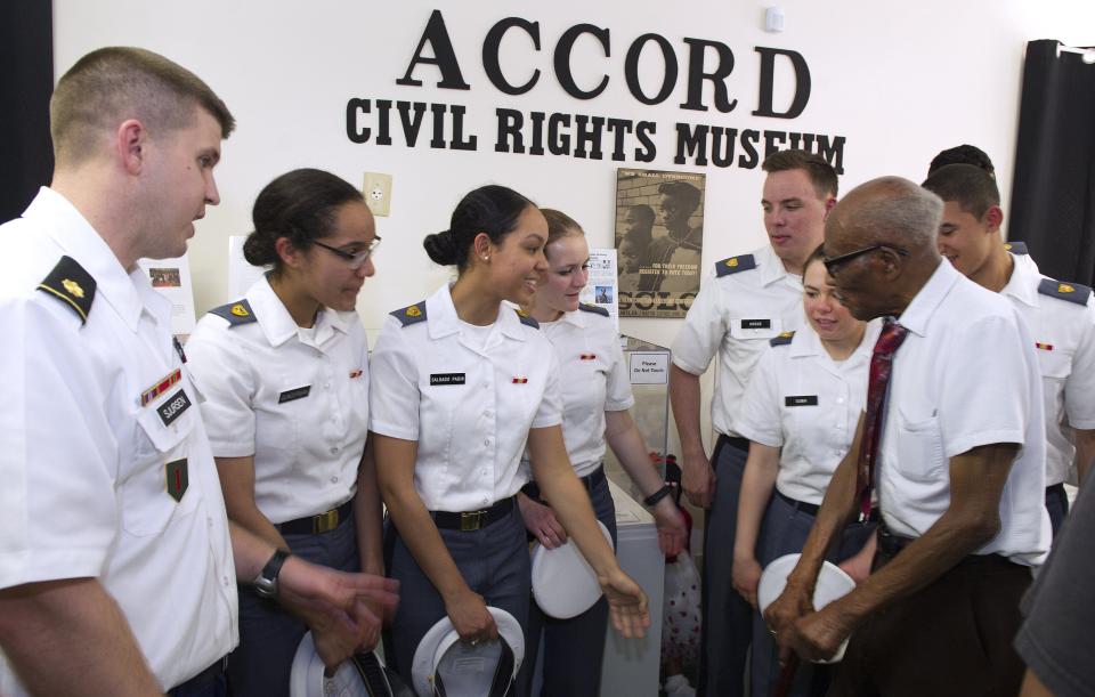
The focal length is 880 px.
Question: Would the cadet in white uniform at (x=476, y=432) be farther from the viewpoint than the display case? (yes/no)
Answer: No

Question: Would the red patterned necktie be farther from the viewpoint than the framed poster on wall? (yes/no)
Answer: No

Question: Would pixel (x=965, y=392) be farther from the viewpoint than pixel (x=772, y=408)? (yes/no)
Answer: No

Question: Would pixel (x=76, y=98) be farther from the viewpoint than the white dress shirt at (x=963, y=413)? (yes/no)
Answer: No

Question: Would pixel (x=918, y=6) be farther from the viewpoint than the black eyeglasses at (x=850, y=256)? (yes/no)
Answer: Yes

